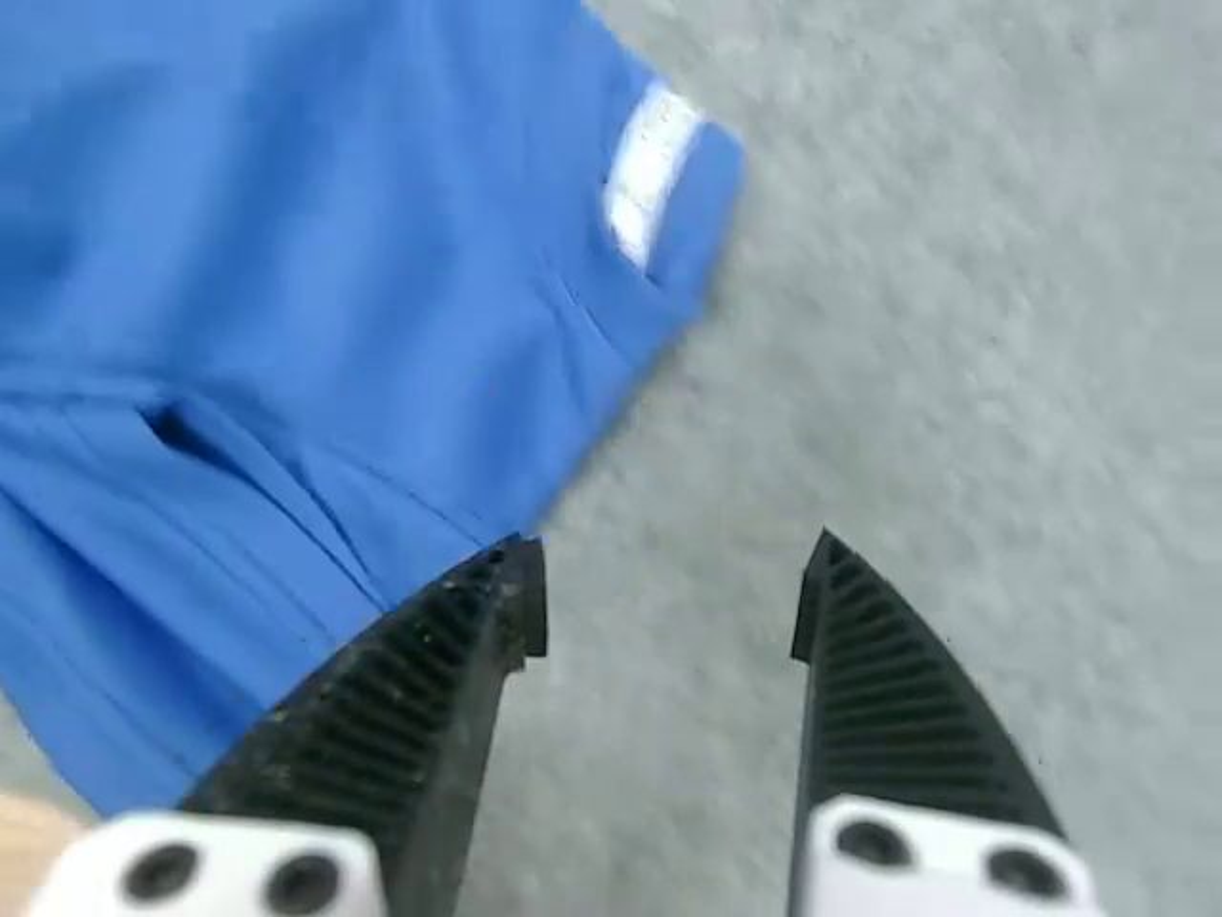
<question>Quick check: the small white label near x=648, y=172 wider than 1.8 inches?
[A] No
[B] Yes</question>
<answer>A</answer>
